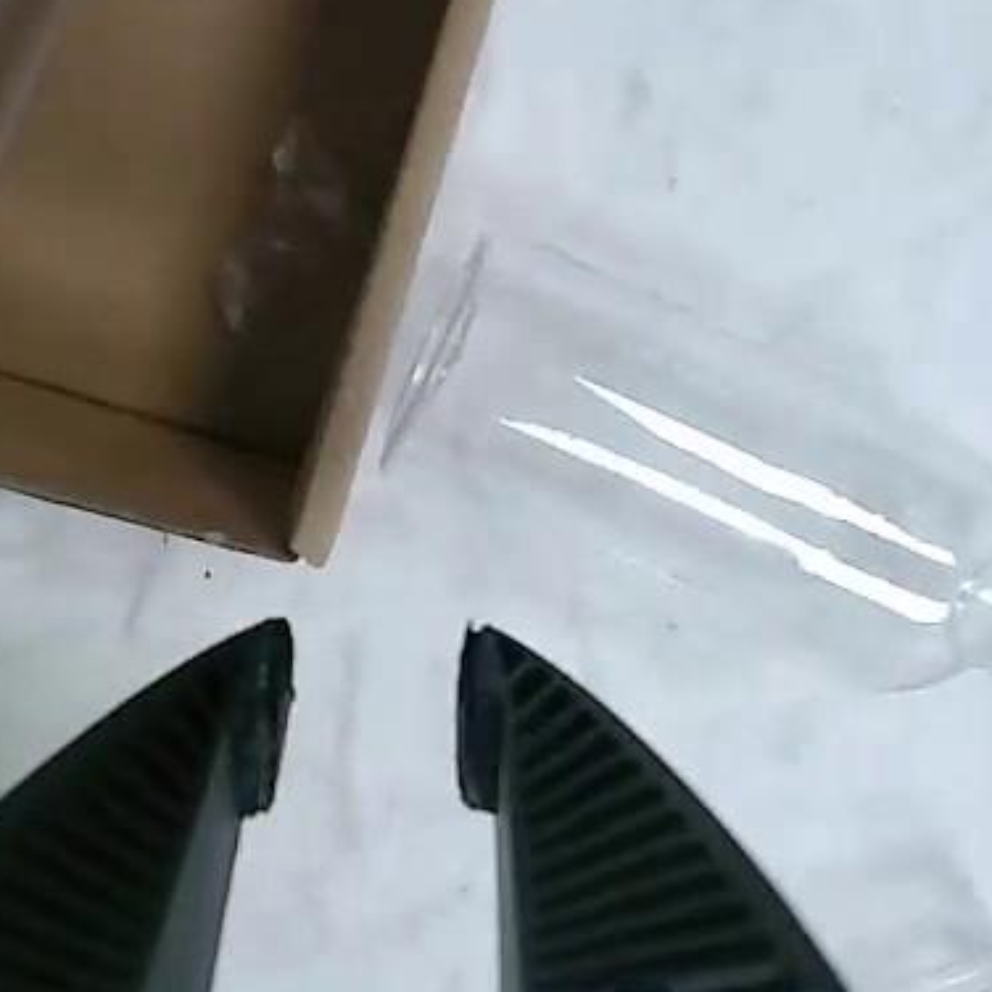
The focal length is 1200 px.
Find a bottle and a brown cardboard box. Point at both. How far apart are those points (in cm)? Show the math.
Bottle: at (639, 452), depth ≈ 20.4 cm
Brown cardboard box: at (35, 346), depth ≈ 20.4 cm
Gap across the image ≈ 10.4 cm
Depth gap = 20.4 - 20.4 = 0.0 cm
Total distance = √(gap across the image² + depth gap²) = √(10.4² + 0.0²) = 10.4 cm
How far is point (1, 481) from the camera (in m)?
0.156
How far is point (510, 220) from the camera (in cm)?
19.5
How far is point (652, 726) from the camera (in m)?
0.219
